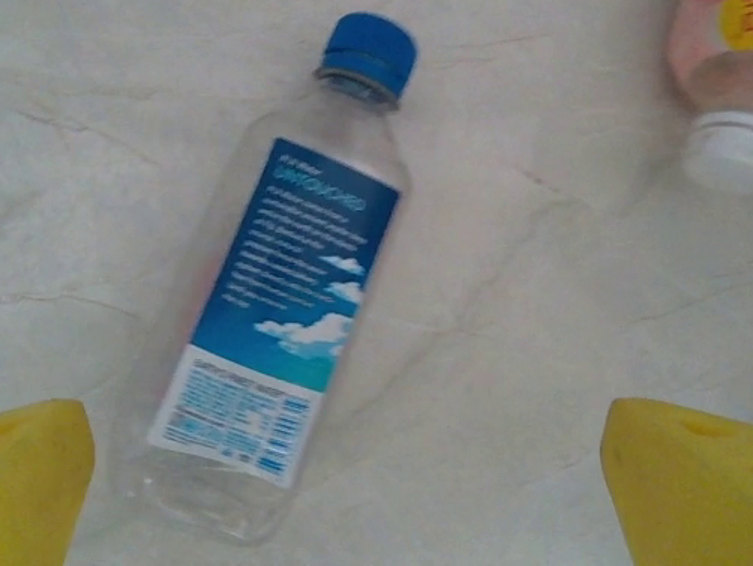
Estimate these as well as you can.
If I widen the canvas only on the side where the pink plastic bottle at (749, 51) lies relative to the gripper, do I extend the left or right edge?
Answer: right
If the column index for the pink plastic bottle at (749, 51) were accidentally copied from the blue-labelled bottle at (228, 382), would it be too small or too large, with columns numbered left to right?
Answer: too small
